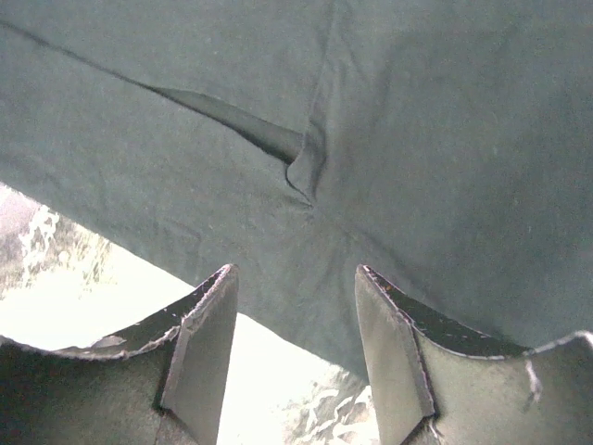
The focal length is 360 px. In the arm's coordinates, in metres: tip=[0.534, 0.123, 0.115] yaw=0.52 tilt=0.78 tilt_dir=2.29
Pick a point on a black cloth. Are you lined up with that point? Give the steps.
Black cloth: at (297, 143)
Going straight down, the gripper lands at: (326, 239)
Error right in the picture ≈ -0.019 m
Error up in the picture ≈ 0.064 m
Picture right, in the arm's axes = (cos(yaw), sin(yaw)) = (cos(0.52), sin(0.52)) = (0.868, 0.497)
Picture up, in the arm's axes = (-sin(yaw), cos(yaw)) = (-0.497, 0.868)
Move = error right × picture right + error up × picture up = -0.019 × (0.868, 0.497) + 0.064 × (-0.497, 0.868) = (-0.048, 0.046) m
Goal = tip + move = (0.534, 0.123) + (-0.048, 0.046) = (0.486, 0.169) m
Distance to move = √((-0.048)² + 0.046²) = 0.066 m
Lined up (within 0.02 m)? 0.066 ≥ 0.02, so no
